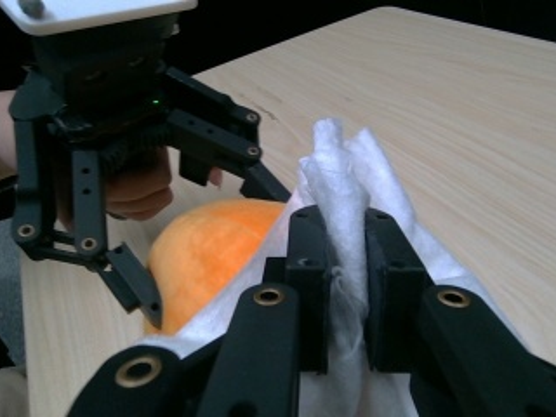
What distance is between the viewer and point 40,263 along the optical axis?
1.004 ft

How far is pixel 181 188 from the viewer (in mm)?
349

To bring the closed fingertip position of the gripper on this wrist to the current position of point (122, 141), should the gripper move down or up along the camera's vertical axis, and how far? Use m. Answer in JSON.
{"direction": "up", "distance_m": 0.040}

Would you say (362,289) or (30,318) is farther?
(30,318)

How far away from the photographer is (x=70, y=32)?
14.3 centimetres

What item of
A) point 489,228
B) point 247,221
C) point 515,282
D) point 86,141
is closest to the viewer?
point 247,221

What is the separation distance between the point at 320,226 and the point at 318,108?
34.0 cm

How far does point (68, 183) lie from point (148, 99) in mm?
54

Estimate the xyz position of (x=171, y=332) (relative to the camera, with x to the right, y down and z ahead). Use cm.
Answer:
(-3.4, 4.0, 12.3)

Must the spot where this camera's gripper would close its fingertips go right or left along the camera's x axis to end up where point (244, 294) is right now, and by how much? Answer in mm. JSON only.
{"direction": "left", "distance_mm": 22}

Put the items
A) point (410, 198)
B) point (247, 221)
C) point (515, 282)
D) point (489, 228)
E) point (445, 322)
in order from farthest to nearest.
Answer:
point (410, 198) → point (489, 228) → point (515, 282) → point (247, 221) → point (445, 322)

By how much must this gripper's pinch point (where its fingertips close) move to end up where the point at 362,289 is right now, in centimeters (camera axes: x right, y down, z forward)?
(0.4, 1.0, -2.4)

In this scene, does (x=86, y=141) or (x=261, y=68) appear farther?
(x=261, y=68)

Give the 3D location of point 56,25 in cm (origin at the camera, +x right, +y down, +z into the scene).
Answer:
(-7.5, -6.3, 13.2)

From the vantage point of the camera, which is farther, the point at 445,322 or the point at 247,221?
the point at 247,221

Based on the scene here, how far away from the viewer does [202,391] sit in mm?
65

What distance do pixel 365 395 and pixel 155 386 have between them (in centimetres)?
5.0

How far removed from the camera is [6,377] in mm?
324

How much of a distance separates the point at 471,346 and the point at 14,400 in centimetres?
36.9

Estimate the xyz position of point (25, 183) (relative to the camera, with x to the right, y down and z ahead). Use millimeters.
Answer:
(-99, -10, 154)

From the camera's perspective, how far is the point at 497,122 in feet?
1.10

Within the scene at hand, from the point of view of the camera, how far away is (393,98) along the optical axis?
1.313 ft

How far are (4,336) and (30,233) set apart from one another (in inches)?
49.68

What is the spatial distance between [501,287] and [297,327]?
20.1 cm

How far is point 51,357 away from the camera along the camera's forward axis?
0.24 m

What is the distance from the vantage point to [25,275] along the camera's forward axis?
0.30 m

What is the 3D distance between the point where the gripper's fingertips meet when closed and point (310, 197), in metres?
0.02
